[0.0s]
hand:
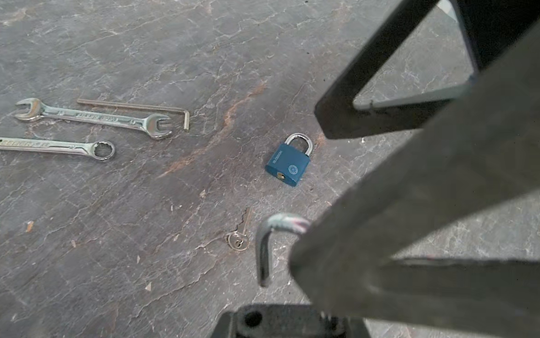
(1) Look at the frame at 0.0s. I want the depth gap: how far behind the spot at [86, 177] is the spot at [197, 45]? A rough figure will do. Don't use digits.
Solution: Five inches
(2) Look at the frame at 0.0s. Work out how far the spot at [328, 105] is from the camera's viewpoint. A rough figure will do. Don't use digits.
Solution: Five inches
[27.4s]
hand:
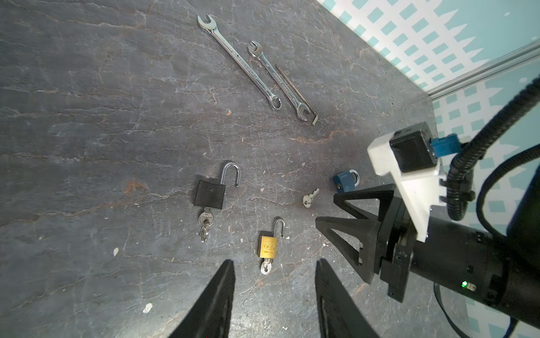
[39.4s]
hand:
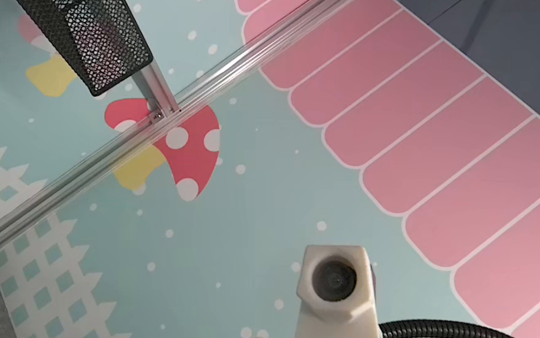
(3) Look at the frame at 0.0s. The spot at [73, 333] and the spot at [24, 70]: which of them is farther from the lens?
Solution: The spot at [24, 70]
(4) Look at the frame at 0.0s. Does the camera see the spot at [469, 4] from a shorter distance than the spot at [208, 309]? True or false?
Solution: True
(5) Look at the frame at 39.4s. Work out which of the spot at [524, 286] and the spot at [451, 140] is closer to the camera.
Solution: The spot at [524, 286]
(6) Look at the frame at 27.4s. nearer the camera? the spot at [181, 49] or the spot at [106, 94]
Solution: The spot at [106, 94]
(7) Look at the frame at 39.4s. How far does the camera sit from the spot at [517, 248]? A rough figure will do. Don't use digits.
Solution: Twenty-seven inches
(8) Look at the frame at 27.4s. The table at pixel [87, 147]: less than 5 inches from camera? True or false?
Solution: False
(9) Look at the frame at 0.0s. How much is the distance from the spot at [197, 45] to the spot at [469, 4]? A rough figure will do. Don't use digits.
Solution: Fifteen inches
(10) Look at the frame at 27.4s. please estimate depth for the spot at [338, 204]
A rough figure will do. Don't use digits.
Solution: Eleven inches
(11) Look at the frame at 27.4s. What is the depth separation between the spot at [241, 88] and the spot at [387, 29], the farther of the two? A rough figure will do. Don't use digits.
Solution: Ten inches
